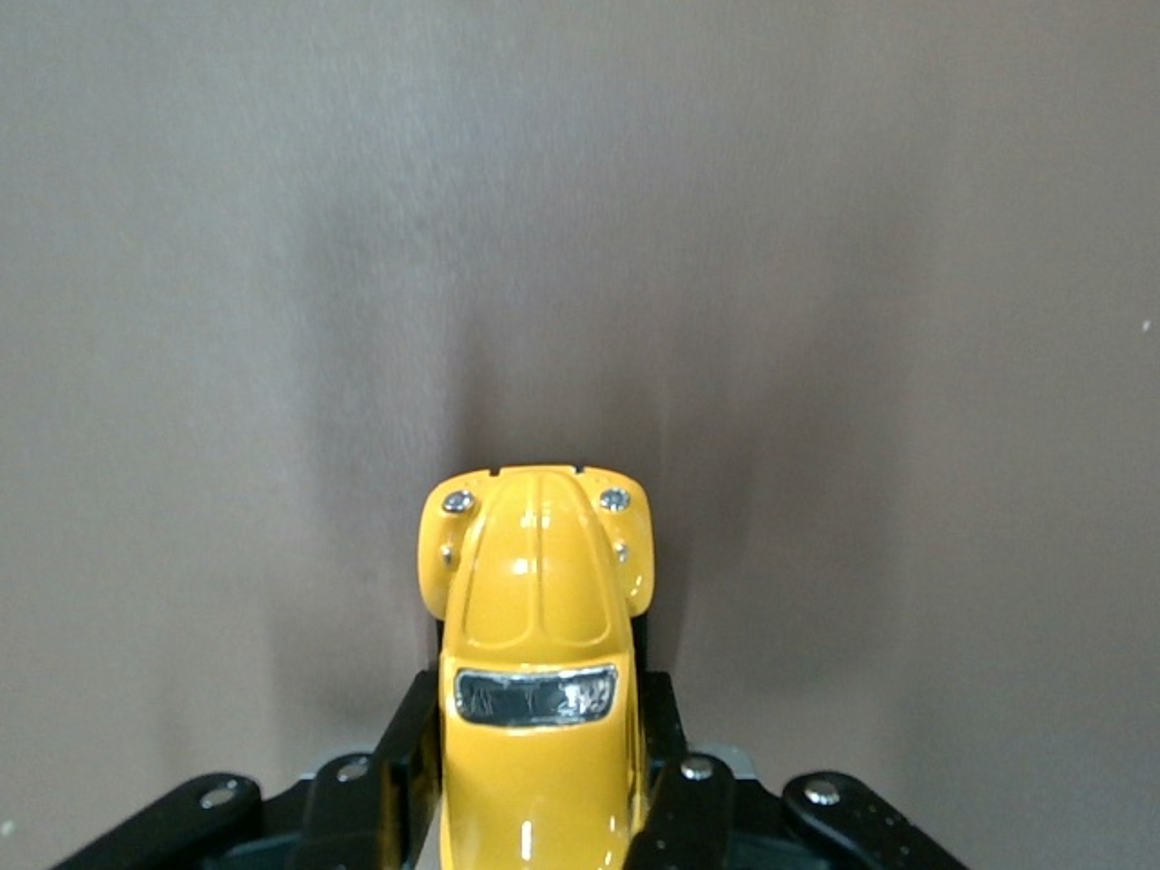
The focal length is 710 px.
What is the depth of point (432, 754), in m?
0.138
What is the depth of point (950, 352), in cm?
15.6
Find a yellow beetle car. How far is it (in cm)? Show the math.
Pixel: (533, 551)
Edge pixels: (441, 667), (635, 667)
Size in pixels = 635 - 441 = 194 px
True size ≈ 3.5 cm
Distance = focal length * true size / size in pixels = 710 * 3.5 / 194 = 12.8 cm
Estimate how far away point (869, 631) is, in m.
0.165
